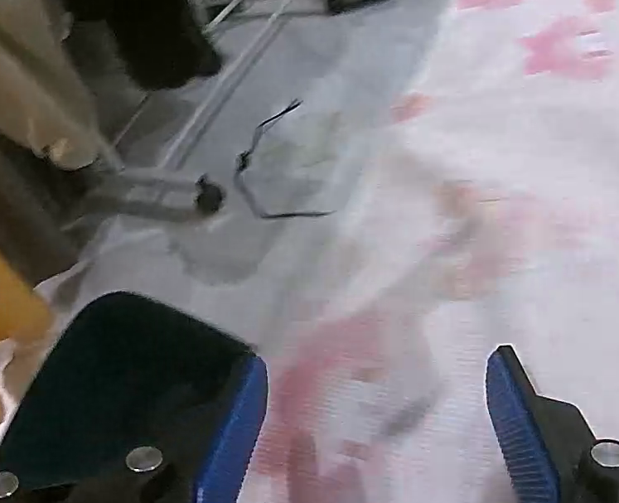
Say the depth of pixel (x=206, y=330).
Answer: About 0.364m.
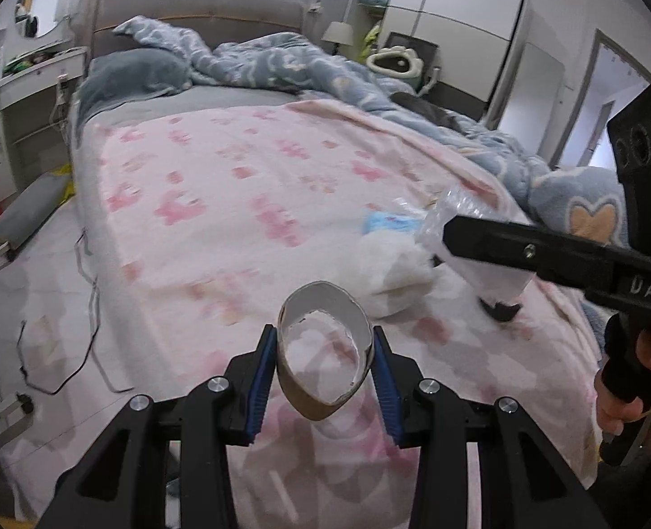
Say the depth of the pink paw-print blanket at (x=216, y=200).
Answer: About 0.267m.
